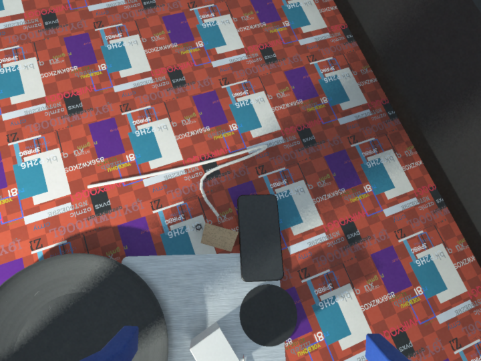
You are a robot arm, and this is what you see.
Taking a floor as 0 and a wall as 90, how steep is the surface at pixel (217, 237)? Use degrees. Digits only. 68
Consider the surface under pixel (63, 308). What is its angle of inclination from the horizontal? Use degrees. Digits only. 0
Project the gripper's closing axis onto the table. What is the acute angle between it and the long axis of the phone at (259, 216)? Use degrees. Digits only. 85
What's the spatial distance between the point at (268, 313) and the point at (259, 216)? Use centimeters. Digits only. 15.6
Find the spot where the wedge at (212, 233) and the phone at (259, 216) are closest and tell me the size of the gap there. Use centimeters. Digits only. 0.7
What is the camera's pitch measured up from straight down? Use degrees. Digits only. 19
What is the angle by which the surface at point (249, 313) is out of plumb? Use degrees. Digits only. 90
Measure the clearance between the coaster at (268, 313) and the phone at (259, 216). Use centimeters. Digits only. 0.5
